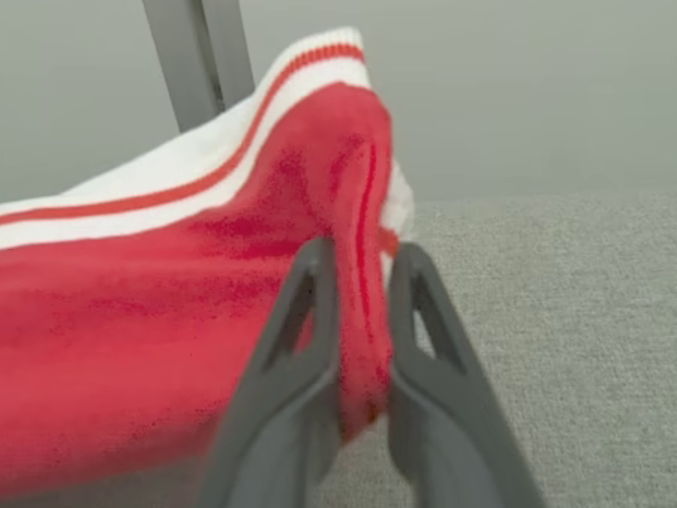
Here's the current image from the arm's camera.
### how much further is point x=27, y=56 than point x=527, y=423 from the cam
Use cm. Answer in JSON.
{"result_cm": 39.2}

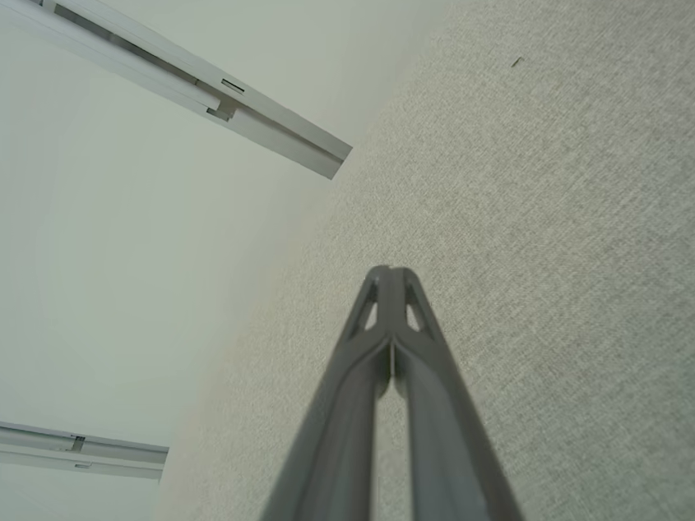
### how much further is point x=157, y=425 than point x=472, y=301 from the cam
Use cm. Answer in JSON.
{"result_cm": 92.5}

